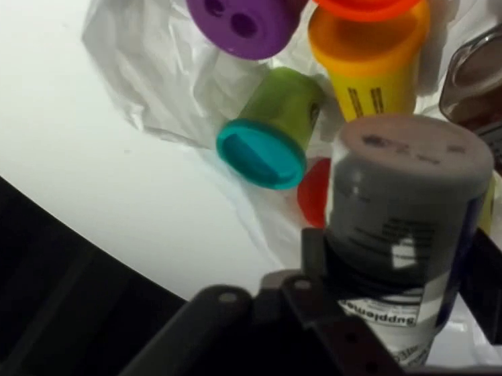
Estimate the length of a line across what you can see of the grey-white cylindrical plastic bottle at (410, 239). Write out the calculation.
Real size ≈ 4.1 cm
Endpoints: (326, 214), (462, 256)
Size in pixels = sqrt((462 - 326)^2 + (256 - 214)^2) = 142 px
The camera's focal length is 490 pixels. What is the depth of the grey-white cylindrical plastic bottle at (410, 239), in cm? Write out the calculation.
Depth = focal length * real size / size in pixels = 490 * 4.1 / 142 = 14.1 cm
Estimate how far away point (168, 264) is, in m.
0.683
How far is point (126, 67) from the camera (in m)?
0.240
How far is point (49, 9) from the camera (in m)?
0.321
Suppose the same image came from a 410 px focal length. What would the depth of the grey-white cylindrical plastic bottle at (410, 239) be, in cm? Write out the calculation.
Depth = focal length * real size / size in pixels = 410 * 4.1 / 142 = 11.8 cm
